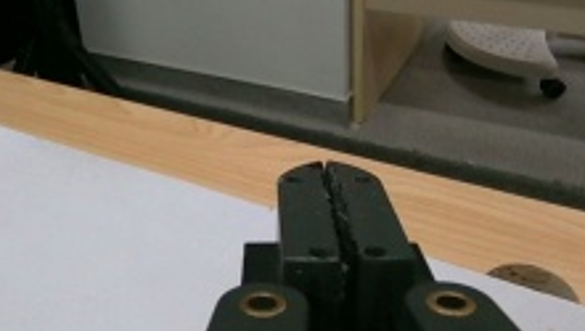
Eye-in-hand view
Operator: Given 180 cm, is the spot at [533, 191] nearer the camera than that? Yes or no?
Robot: yes
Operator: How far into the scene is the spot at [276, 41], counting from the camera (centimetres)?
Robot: 154.2
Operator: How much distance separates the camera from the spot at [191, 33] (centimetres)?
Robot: 164.1
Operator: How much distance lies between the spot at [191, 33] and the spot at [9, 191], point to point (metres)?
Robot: 1.336
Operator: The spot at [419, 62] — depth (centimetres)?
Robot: 192.5
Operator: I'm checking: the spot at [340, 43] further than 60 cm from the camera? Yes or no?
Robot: yes
